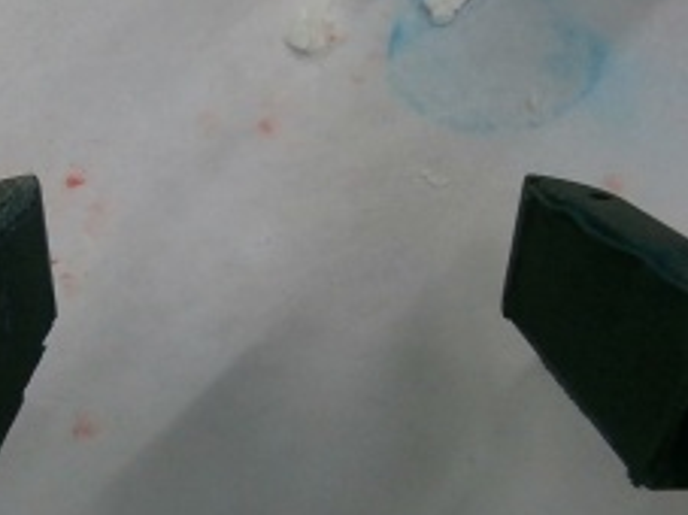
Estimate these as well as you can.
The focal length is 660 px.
<question>Which object, the spot at (256,198) or the spot at (534,419), has more distance to the camera?
A. the spot at (534,419)
B. the spot at (256,198)</question>
<answer>B.</answer>
<question>Give the 3D distance separating the spot at (610,246) and the spot at (98,16).
A. 5.7 inches
B. 1.0 inches
C. 1.8 inches
D. 3.2 inches</question>
<answer>A.</answer>
<question>Can you measure the spot at (407,380) to the spot at (256,198)?
A. 3.4 inches
B. 1.9 inches</question>
<answer>B.</answer>
<question>The spot at (407,380) is it farther from camera than the spot at (1,407)?
A. No
B. Yes</question>
<answer>B.</answer>
<question>What depth would a depth sensor at the camera report for the spot at (256,307)?
A. 9.0 inches
B. 5.0 inches</question>
<answer>B.</answer>
<question>Estimate the real-world distance between the spot at (534,419) and the spot at (256,307).
A. 3.8 inches
B. 2.1 inches
C. 6.9 inches
D. 1.1 inches</question>
<answer>B.</answer>
